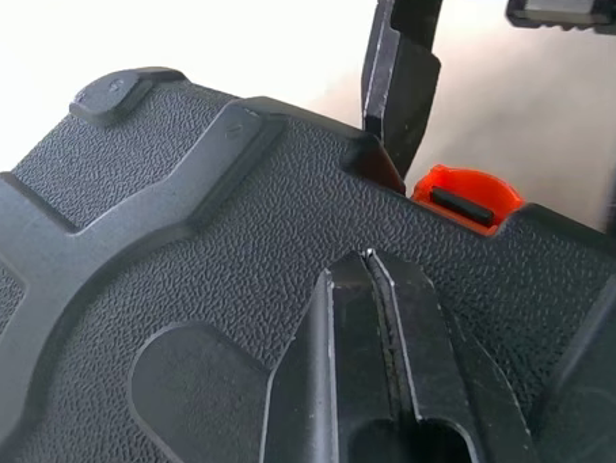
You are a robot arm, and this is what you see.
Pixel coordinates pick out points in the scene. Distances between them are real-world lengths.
[request] What's the distance between the point at (550,152) and the point at (179,99)? A rough figure will do. Reply in plain English.
[reply] The straight-line distance between the point at (550,152) and the point at (179,99) is 113 mm.
[request] In this picture, how far from the camera is the point at (179,99)? A rough figure will do. Reply in plain English.
[reply] The range from the camera to the point at (179,99) is 152 mm.
[request] Depth reading at the point at (282,368)? A rough figure will do. Reply in plain English.
[reply] From the look of it, the point at (282,368) is 70 mm from the camera.
[request] depth from camera for the point at (550,152)
A rough figure will do. Reply in plain English.
[reply] In camera coordinates, the point at (550,152) has a depth of 165 mm.
[request] Which one is more in the foreground, the point at (531,364) or the point at (49,306)? Reply in plain English.
[reply] Checking the point at (531,364) against the point at (49,306), the one with less depth is the point at (531,364).
